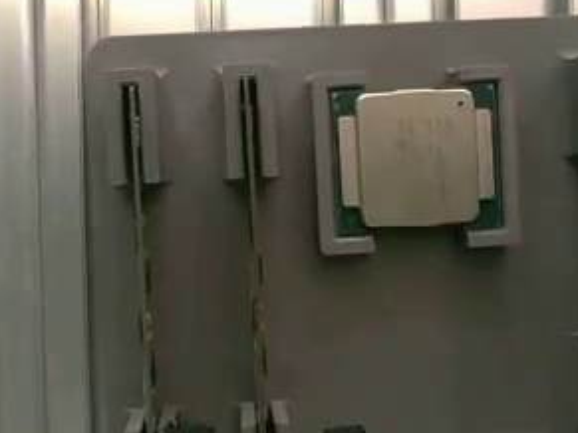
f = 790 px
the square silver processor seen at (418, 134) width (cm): 3.8
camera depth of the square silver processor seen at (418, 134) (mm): 247
